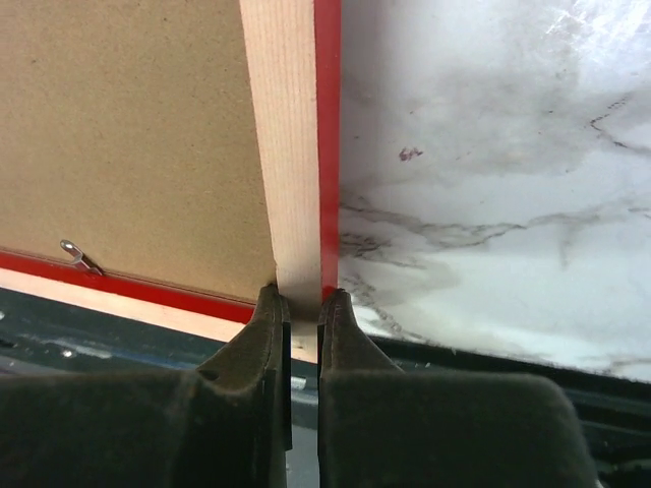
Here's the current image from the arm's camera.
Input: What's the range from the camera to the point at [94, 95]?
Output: about 12.7 cm
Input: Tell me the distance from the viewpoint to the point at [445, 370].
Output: about 20.8 cm
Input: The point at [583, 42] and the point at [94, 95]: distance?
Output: about 14.0 cm
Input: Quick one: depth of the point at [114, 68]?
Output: about 11.9 cm
